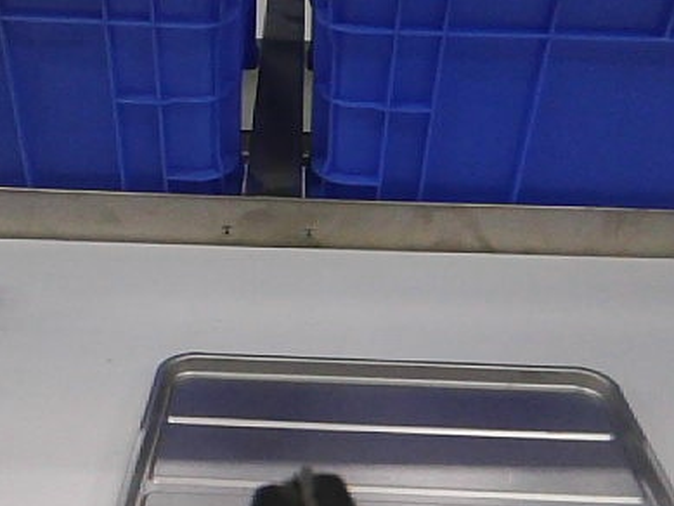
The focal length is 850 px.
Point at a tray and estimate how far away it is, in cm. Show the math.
Pixel: (496, 473)
Opposite edges: (135, 458), (668, 480)
Span in the image = sqrt((668 - 135)^2 + (480 - 458)^2) = 533 px
Actual span: about 23.8 cm
Depth = focal length * actual span / span in the image = 850 * 23.8 / 533 = 38.0 cm
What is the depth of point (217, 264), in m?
0.570
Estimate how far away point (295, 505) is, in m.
0.104
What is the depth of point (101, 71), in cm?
53.6
